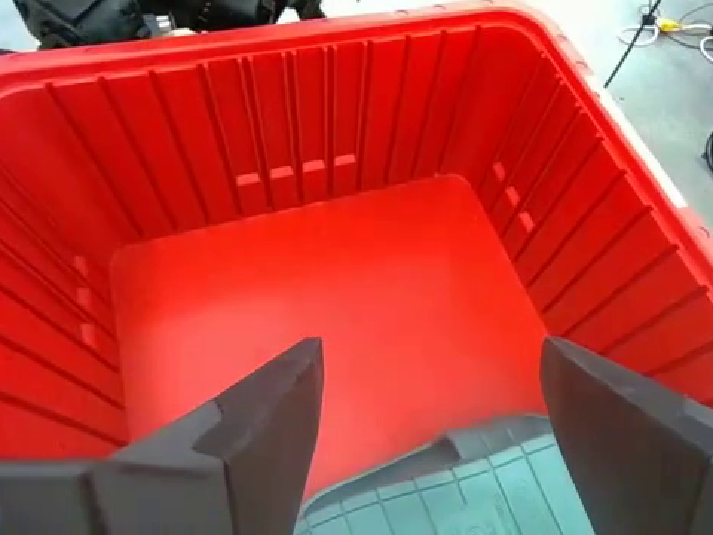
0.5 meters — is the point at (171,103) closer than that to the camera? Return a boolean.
True
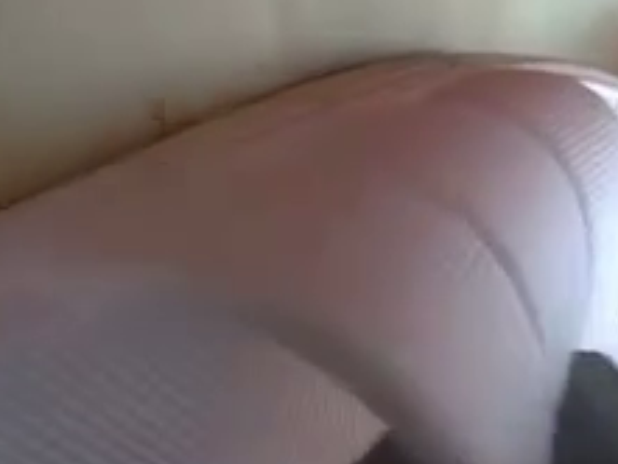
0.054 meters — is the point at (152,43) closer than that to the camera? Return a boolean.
False
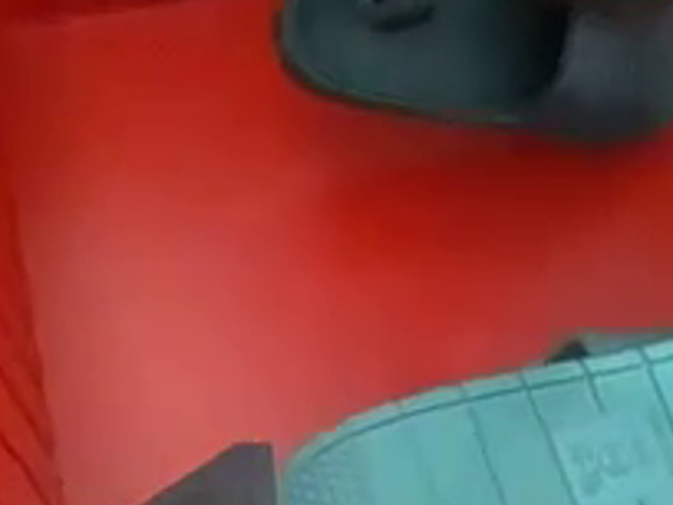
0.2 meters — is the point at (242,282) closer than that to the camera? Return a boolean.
False
